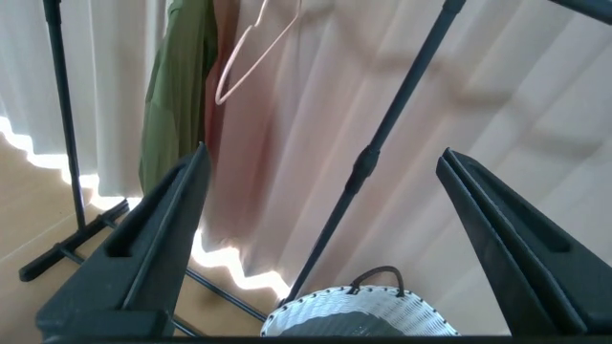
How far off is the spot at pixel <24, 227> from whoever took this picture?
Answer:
1.007m.
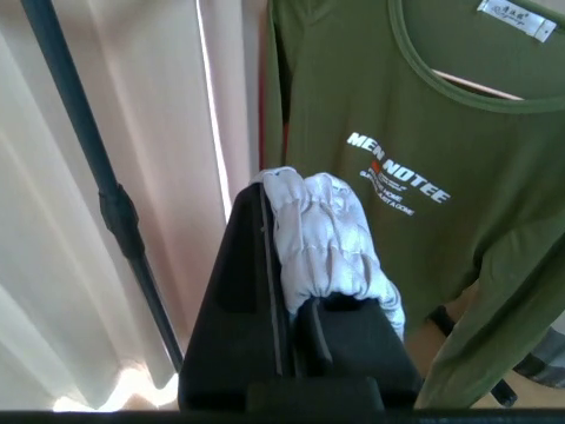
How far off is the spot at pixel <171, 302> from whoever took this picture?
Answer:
0.880m.
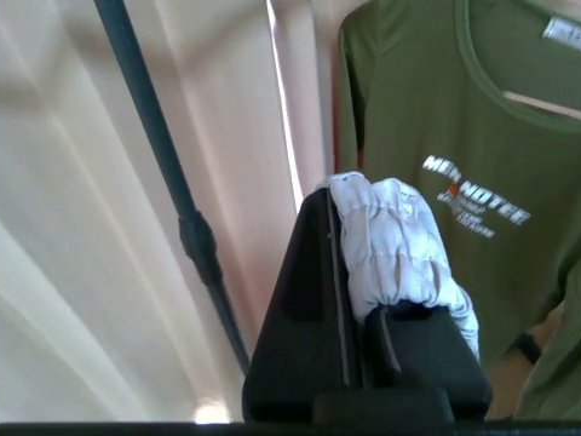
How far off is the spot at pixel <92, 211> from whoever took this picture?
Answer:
0.606m.
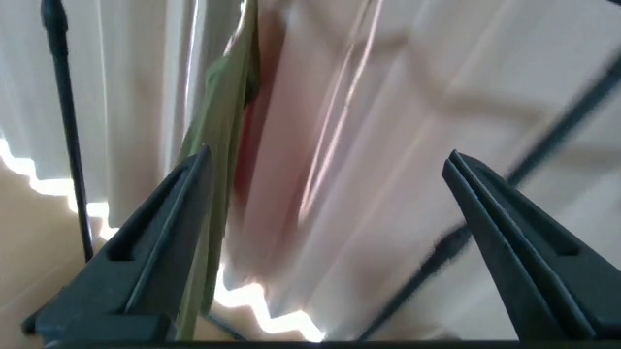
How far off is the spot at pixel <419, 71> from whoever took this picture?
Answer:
0.531m.
